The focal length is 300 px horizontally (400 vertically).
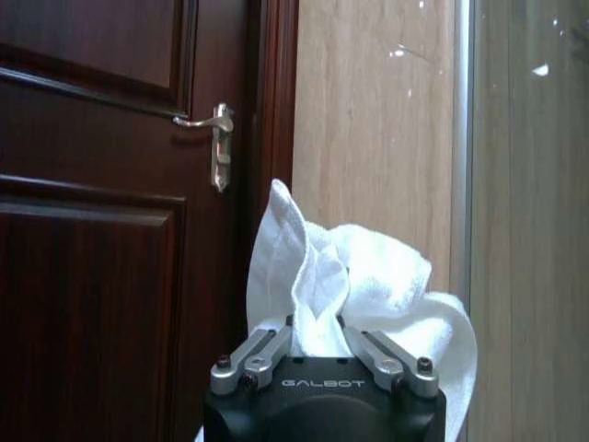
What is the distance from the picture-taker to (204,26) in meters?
0.65

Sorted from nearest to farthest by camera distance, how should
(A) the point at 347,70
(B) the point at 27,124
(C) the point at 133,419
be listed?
1. (B) the point at 27,124
2. (C) the point at 133,419
3. (A) the point at 347,70

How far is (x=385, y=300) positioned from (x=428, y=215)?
65.1cm

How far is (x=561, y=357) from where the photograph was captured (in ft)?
3.47

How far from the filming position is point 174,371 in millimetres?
609

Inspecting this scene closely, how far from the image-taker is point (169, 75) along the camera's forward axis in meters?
0.62

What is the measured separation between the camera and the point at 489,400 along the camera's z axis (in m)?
0.85

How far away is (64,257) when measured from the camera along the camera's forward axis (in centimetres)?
53.5

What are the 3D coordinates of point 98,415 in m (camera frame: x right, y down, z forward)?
(-0.374, 0.272, 0.554)

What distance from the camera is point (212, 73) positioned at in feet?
2.15

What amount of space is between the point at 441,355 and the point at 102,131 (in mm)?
621

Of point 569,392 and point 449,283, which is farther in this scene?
point 569,392

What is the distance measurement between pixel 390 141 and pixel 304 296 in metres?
0.63

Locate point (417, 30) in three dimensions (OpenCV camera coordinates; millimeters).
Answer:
(319, -383, 802)

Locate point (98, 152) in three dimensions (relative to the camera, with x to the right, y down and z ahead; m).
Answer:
(-0.377, -0.097, 0.561)

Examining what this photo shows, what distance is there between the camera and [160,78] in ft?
2.00

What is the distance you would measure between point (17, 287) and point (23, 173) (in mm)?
146

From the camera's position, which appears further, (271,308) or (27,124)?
(27,124)

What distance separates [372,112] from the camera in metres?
0.72

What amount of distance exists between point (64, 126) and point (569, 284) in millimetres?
1557

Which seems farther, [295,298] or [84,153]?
[84,153]

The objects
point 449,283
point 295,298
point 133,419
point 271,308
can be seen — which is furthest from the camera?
point 449,283

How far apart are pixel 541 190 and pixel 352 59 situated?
2.711ft
